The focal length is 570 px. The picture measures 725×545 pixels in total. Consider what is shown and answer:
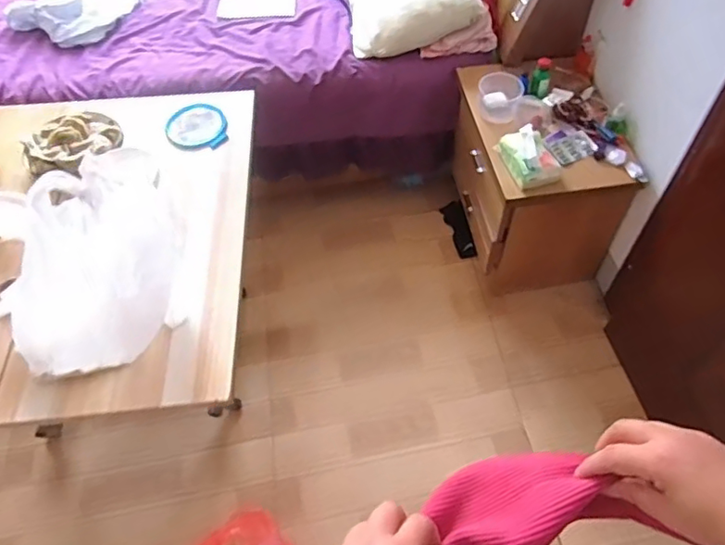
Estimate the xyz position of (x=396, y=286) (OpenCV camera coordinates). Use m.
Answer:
(0.108, 0.039, 1.652)

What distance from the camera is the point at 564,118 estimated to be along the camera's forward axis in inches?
48.18

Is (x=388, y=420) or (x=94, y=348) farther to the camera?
(x=388, y=420)

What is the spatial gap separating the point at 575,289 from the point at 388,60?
2.486 feet

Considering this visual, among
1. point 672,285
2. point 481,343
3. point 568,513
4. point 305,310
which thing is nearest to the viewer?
point 568,513

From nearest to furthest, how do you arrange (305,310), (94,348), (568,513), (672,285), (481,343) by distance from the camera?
(568,513) < (94,348) < (672,285) < (481,343) < (305,310)

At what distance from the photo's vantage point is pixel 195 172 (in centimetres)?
111.5

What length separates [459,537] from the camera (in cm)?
44.4

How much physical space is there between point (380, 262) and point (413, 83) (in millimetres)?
529

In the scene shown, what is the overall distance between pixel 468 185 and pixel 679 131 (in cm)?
53.5

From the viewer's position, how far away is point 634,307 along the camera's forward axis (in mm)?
1345

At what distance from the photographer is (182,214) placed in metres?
1.06

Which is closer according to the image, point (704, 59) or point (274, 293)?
point (704, 59)

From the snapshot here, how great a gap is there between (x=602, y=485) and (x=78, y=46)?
60.25 inches

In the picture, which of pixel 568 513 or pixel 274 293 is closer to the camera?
pixel 568 513

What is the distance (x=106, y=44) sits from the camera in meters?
1.46

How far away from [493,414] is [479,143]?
25.42 inches

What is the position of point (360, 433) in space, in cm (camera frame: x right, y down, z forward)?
(0.5, 37.7, 138.3)

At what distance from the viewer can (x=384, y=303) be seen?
64.17 inches

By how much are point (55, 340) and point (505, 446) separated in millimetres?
906

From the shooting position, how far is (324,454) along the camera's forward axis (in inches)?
53.62

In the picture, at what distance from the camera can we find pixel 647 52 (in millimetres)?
1115

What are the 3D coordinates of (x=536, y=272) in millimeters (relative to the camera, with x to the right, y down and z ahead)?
(490, -2, 1533)
